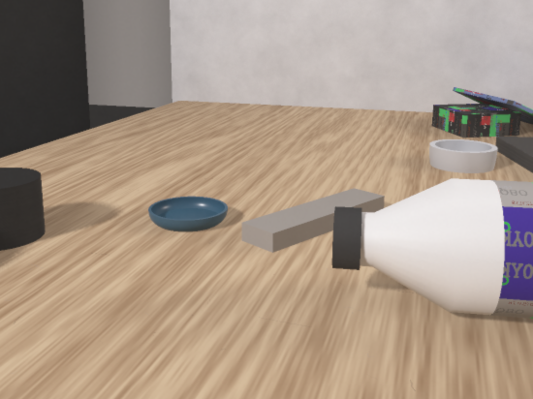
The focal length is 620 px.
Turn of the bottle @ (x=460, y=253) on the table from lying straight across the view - 9 deg
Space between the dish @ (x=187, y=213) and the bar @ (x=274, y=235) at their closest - 2.6 centimetres
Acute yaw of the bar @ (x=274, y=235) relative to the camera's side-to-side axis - 44 deg
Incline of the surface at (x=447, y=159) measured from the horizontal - 86 deg
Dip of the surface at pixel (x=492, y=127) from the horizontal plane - 90 deg
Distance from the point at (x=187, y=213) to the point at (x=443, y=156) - 25.3 centimetres
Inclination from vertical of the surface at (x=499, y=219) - 43 deg
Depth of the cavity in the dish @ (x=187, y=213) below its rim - 0.8 centimetres
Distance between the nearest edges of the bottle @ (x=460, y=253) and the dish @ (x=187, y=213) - 10.7 centimetres
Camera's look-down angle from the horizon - 17 deg
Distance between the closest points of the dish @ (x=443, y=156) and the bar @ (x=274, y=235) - 13.9 centimetres
